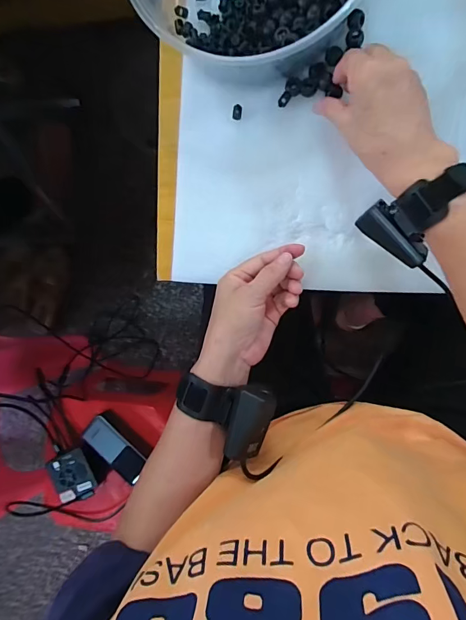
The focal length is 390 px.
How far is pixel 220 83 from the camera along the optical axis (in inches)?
16.78

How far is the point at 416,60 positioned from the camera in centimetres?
40.6

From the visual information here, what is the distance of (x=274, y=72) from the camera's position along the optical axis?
417 mm

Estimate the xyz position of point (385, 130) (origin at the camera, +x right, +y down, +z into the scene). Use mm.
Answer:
(130, -153, 328)

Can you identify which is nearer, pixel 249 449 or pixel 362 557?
pixel 362 557

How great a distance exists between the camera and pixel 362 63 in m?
0.334

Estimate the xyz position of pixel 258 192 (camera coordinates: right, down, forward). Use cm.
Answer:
(3.0, -13.6, 44.6)

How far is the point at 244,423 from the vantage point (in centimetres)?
35.8

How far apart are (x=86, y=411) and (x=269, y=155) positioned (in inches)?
23.88

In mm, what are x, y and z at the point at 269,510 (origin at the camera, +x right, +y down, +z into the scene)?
(28, 155, 296)

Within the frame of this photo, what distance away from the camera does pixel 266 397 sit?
35.2cm

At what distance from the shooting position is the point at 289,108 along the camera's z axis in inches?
16.93

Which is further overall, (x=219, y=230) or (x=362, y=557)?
(x=219, y=230)

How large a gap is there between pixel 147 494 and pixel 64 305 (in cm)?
92.9

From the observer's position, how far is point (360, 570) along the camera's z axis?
9.11 inches

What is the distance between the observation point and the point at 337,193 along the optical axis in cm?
42.7

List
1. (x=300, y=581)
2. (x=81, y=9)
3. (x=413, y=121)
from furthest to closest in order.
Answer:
(x=81, y=9) > (x=413, y=121) > (x=300, y=581)

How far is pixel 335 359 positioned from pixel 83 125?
91.9 cm

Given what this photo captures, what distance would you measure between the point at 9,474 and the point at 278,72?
0.911m

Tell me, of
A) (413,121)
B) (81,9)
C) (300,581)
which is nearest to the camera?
(300,581)

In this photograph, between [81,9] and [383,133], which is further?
[81,9]

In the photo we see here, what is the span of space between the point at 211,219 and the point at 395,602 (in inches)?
15.03

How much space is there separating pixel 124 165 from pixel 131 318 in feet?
1.497
